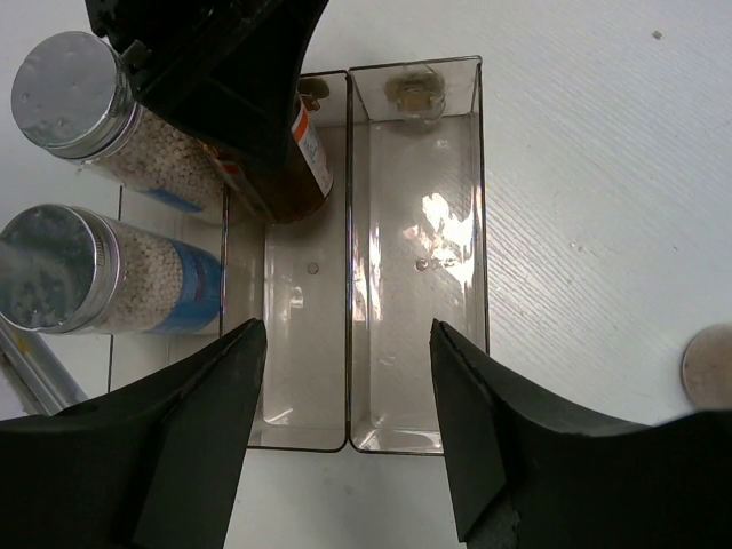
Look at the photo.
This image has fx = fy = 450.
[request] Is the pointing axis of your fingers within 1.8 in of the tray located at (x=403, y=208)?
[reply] nope
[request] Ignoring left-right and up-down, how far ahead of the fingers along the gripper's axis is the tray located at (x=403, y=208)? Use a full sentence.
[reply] Moving straight along its axis, the tool tip reaches the level of the tray located at (x=403, y=208) after 16.3 cm.
